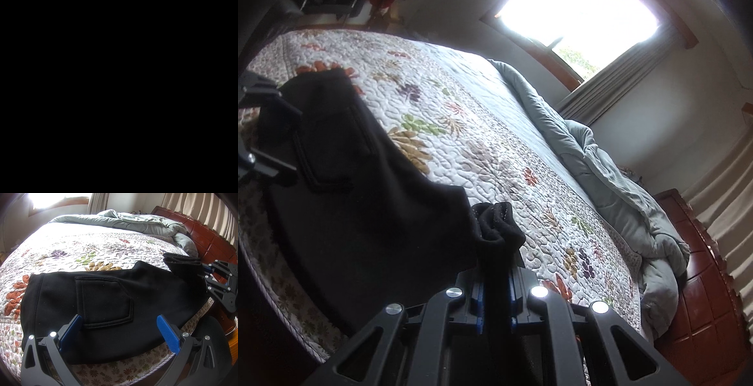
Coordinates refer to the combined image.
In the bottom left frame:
> So which is further, pixel column 81, row 325 or the rumpled grey-green duvet located at column 134, row 222?
rumpled grey-green duvet located at column 134, row 222
> Is pixel column 53, row 248 or is pixel column 73, row 282 the farther one from the camera?
pixel column 53, row 248
> At what distance from the camera does the floral quilted bed located at column 89, row 249 appear? Answer in inches. Round it.
13
> what is distance of pixel column 118, row 302 to the camera
Answer in inches. Round it.
6
> How far is the rumpled grey-green duvet located at column 134, row 222 to the floral quilted bed located at column 89, row 249? Answer in inches. Round it.
30
> the depth at pixel column 191, row 271? Answer in inches. Round it.
7
> What's the distance from my viewpoint to pixel column 175, row 280? Answer in inches. Round it.
12
> Is pixel column 148, row 303 less than 3.1 inches from the camera? Reply YES or NO.
NO.
